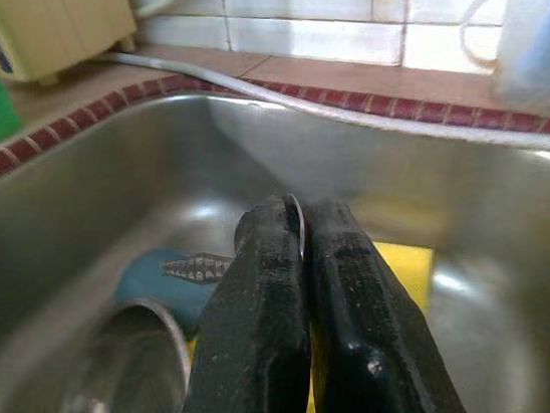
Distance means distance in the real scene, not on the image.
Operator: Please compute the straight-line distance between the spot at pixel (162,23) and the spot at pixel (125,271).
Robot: about 303 millimeters
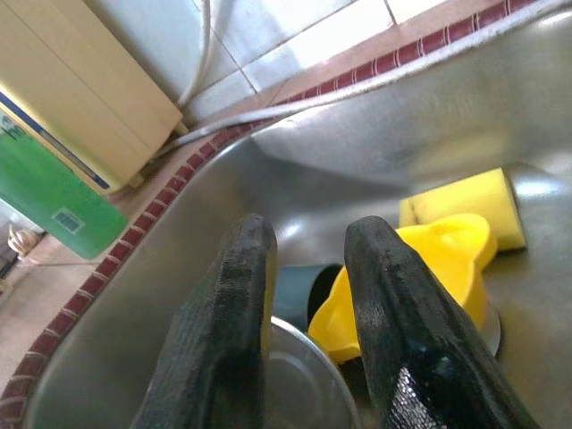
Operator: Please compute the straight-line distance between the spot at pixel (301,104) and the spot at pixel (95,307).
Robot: about 266 millimeters
